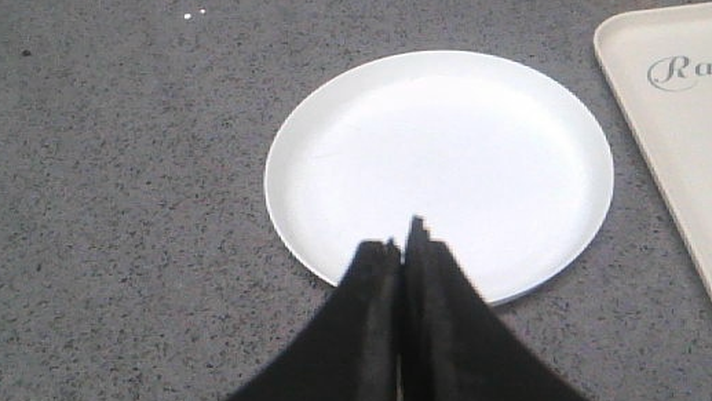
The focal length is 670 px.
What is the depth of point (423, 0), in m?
0.51
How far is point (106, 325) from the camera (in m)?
0.33
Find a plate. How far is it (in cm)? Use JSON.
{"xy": [464, 141], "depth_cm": 39.9}
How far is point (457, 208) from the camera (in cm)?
36.3
